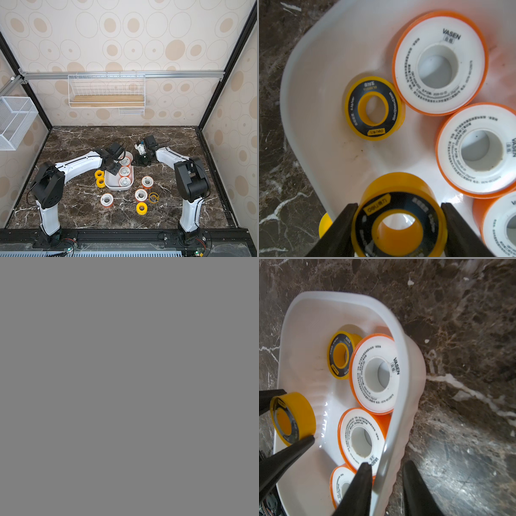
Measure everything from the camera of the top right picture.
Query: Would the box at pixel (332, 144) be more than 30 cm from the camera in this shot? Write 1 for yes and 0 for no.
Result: 0
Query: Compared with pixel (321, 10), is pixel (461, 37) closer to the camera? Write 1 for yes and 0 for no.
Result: 1
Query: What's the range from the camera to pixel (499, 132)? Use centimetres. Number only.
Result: 10.4
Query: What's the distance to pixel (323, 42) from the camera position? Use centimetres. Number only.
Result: 9.4
